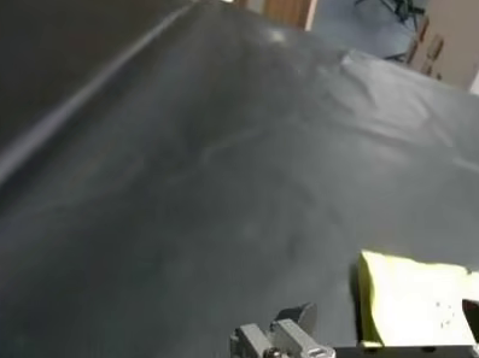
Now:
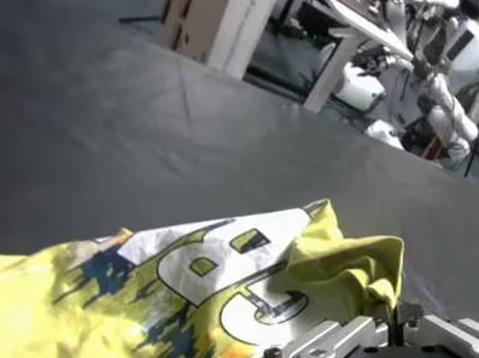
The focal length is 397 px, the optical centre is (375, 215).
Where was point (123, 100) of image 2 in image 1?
out of view
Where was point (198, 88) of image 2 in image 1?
out of view
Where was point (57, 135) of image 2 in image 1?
out of view
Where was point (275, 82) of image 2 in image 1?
out of view
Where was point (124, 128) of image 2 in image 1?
out of view
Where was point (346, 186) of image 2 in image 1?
out of view
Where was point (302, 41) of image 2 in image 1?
out of view
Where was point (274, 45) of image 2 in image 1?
out of view
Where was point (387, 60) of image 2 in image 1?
out of view
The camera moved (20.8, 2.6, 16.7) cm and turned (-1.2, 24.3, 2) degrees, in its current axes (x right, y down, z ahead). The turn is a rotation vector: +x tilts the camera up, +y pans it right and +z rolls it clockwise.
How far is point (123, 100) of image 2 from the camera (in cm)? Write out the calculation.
Match in image 1: out of view, so can't triangulate
Depth by eye ≈ 39.5 cm
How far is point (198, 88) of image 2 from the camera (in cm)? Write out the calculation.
Match in image 1: out of view, so can't triangulate
Depth by eye ≈ 48.8 cm
